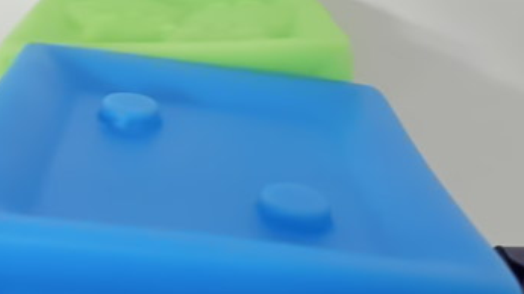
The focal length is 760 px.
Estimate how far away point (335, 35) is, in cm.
11.7
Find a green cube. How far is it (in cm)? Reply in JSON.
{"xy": [267, 25], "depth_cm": 12.8}
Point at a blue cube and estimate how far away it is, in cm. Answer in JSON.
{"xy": [149, 240], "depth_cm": 6.8}
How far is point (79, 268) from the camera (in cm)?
6.7
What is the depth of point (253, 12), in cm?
13.5
